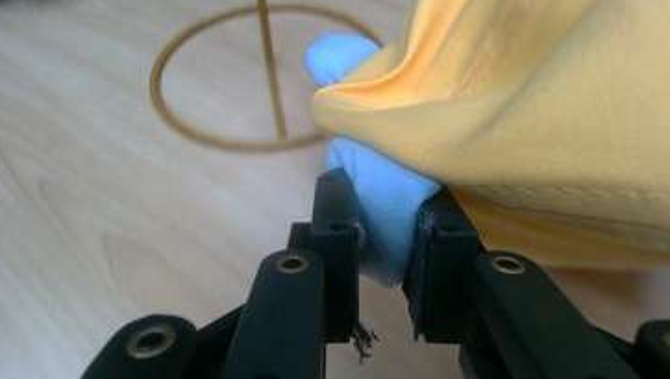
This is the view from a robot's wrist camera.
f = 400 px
i need the depth for point column 17, row 202
Report lengths in mm. Roughly is fine.
209 millimeters.
At what distance from the camera does point column 263, row 158 appear in mm? Roughly is fine.
225 millimeters.
Does point column 248, row 32 lie beyond 700 millimeters of the camera?
No.
In terms of distance from the camera, by what margin does point column 123, row 204 exceed point column 130, row 285 in mm? Roughly is fine.
27 millimeters.
Would you say point column 187, row 267 lies more than 400 millimeters from where the camera is?
No.
Point column 230, row 36 — depth in mm? Roughly is fine.
300 millimeters.
